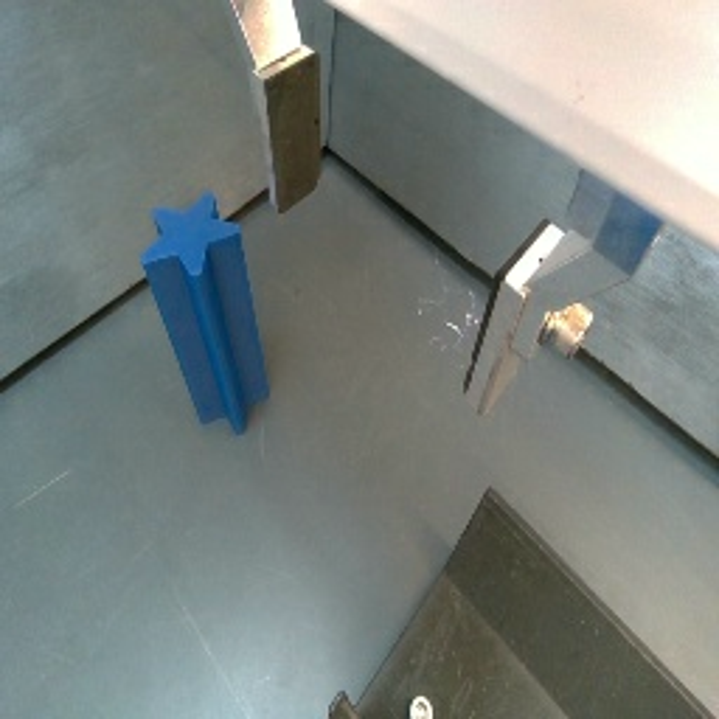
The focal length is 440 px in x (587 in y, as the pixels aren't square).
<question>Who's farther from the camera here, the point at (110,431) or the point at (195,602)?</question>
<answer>The point at (110,431).</answer>
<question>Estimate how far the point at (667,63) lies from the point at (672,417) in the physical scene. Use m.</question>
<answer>0.258 meters.</answer>
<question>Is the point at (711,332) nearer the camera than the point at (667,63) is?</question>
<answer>No.</answer>
